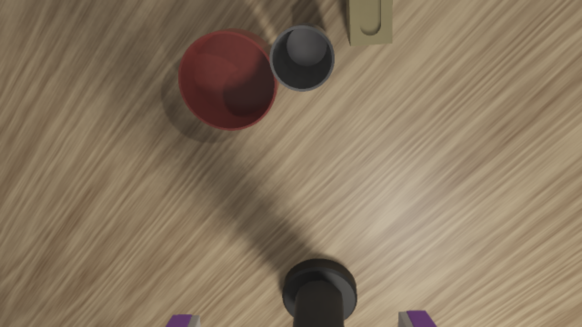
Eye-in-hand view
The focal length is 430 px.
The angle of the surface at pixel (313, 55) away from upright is 90°.
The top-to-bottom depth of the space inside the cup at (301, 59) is 0.08 m.
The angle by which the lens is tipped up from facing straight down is 24°.
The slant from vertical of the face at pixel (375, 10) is 90°.
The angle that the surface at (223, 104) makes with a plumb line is 90°.
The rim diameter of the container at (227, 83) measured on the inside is 0.09 m.
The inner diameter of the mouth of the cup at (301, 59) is 0.05 m.
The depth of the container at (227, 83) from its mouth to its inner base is 0.04 m.
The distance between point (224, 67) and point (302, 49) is 0.08 m.
